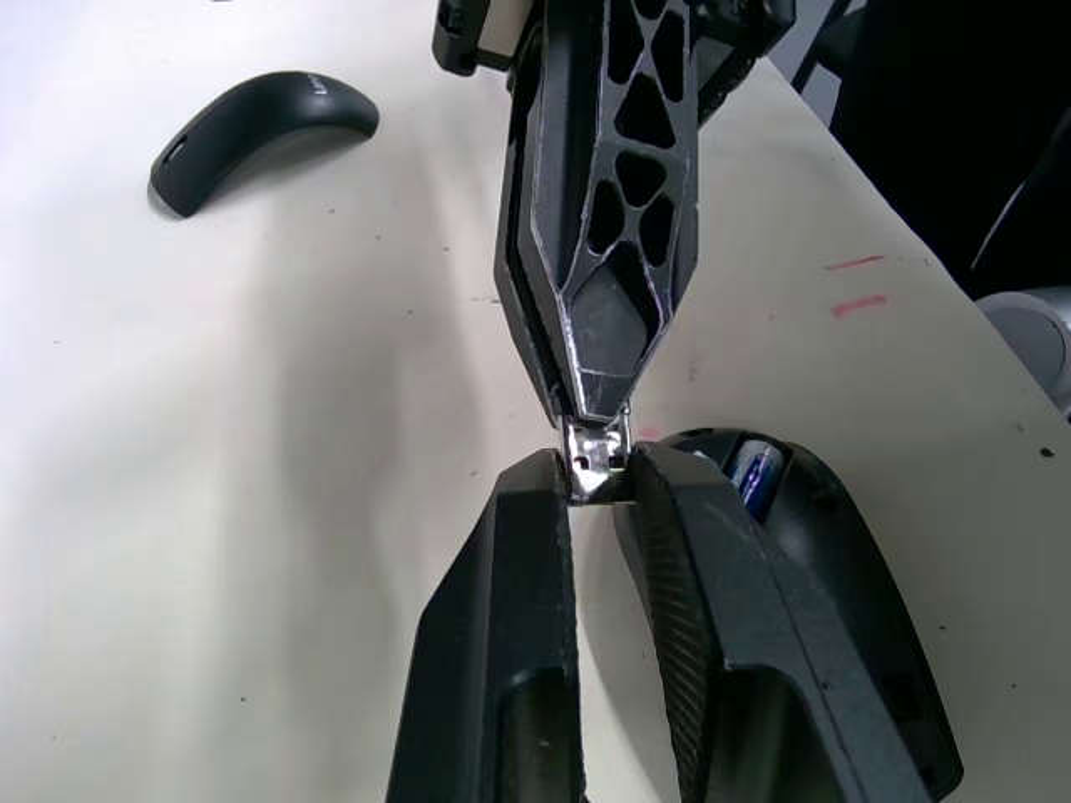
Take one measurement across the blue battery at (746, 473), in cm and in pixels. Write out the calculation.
Real size ≈ 1.2 cm
Edges: (731, 466), (775, 488)
Size in the image = √((775 − 731)² + (488 − 466)²) = 49 px
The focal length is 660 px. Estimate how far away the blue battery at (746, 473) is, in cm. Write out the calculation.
Depth = focal length × real size ÷ size in the image = 660 × 1.2 ÷ 49 = 16.2 cm
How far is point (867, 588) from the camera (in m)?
0.150
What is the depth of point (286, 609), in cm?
18.9
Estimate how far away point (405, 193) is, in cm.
29.3
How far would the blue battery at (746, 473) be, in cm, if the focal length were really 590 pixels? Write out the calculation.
Depth = focal length × real size ÷ size in the image = 590 × 1.2 ÷ 49 = 14.4 cm
